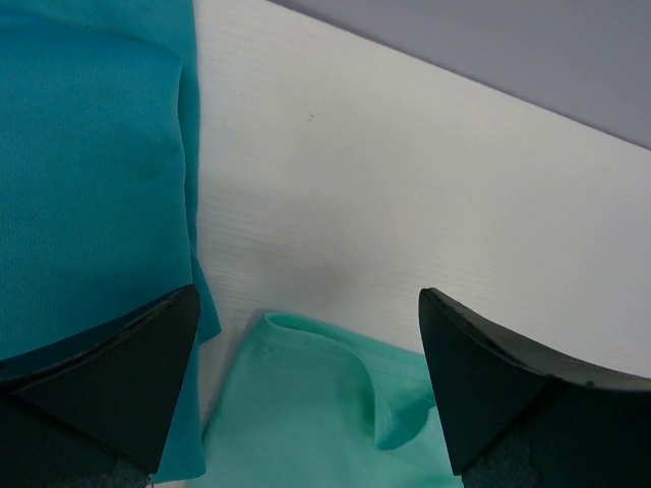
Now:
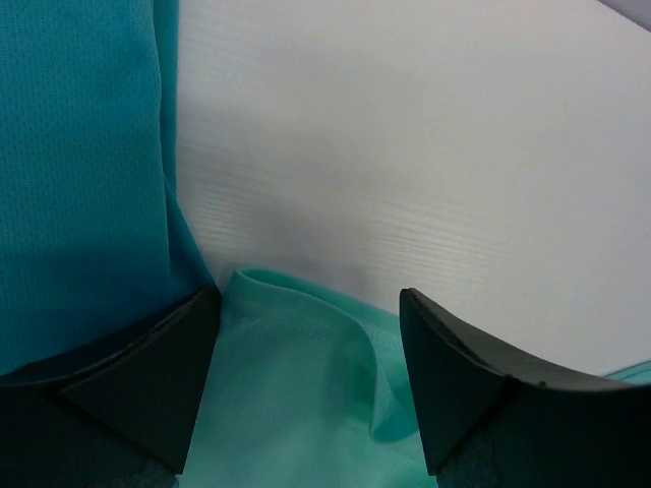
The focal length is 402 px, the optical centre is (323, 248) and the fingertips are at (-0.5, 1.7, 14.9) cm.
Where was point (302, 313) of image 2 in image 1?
[313, 349]
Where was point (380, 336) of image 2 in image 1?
[382, 363]
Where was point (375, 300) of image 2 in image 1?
[377, 335]
